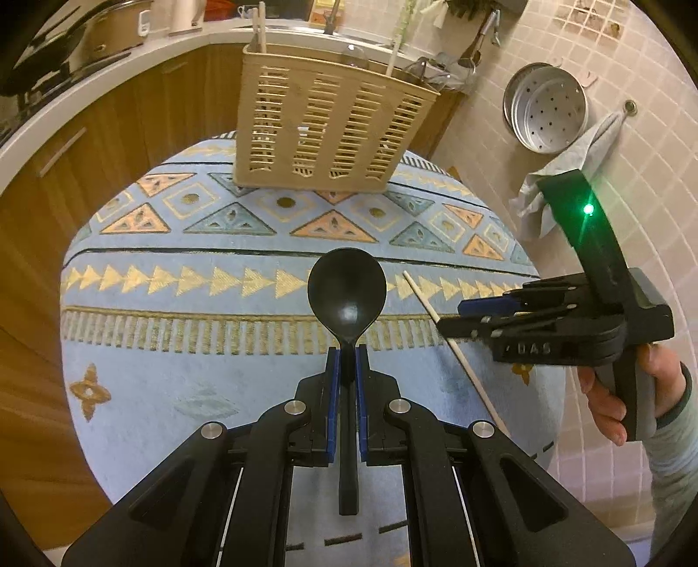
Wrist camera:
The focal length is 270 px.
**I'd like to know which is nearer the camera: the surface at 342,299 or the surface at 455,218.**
The surface at 342,299

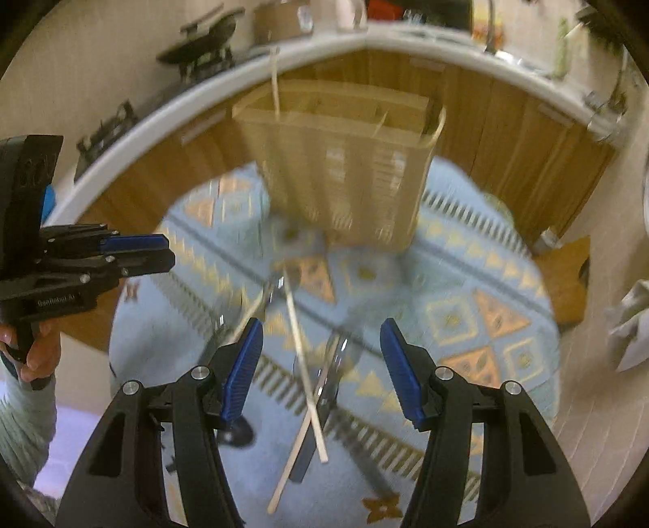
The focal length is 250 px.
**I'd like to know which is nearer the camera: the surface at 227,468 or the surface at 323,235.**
The surface at 227,468

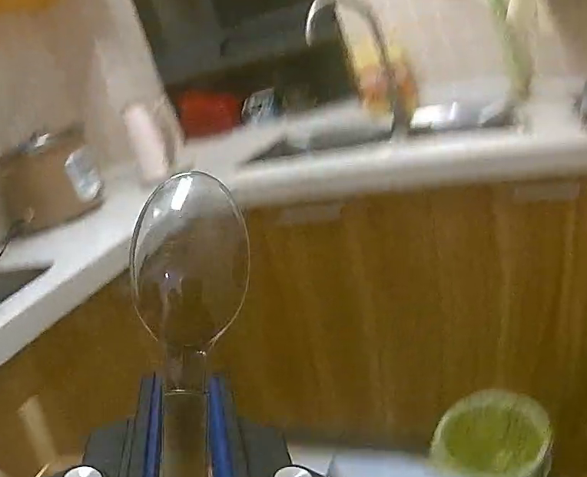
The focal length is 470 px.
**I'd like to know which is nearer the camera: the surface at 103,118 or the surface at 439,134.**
The surface at 439,134

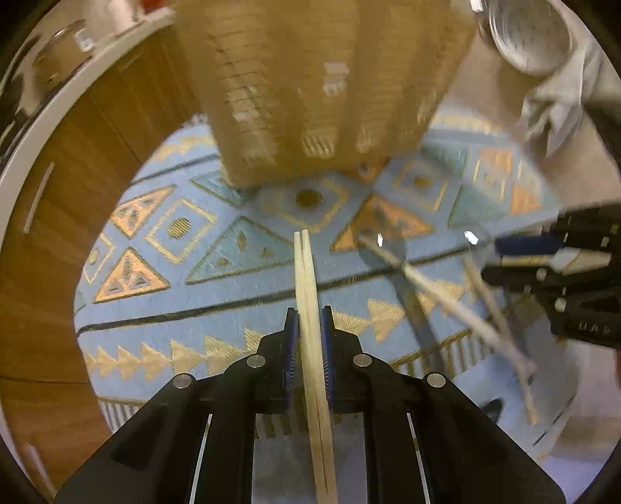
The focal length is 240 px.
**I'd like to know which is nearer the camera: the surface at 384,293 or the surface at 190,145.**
The surface at 384,293

